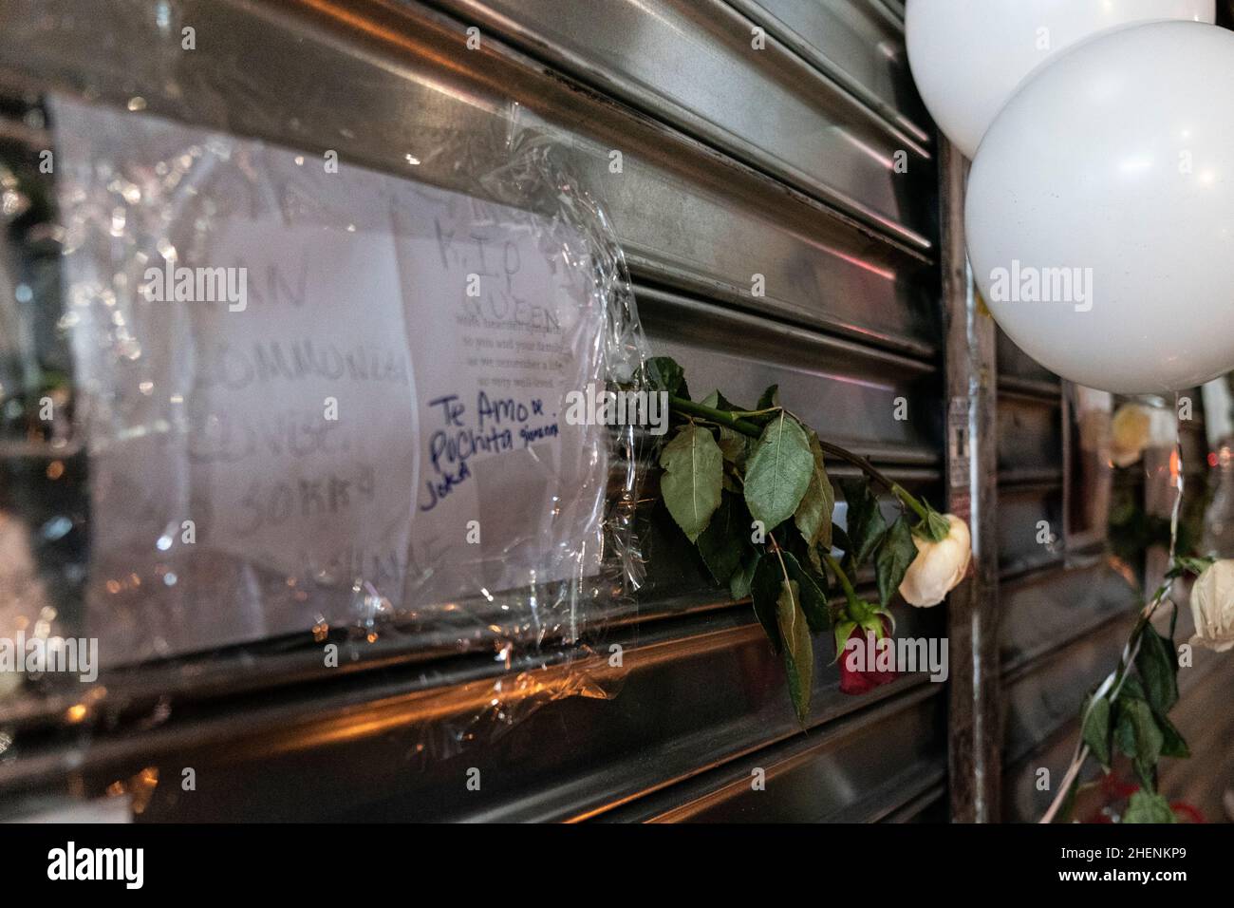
Operator: i wonder if the laminated paper note near 315,388 is wider than 30 cm
Yes or no?
Robot: No
Operator: how long the green leaf near 796,648 is, in cm?
Robot: It's about 7 cm long.
Operator: Please tell me the depth of the green leaf near 796,648 as seen from the camera. Use cm.
Robot: The camera is 52 cm from the green leaf near 796,648.
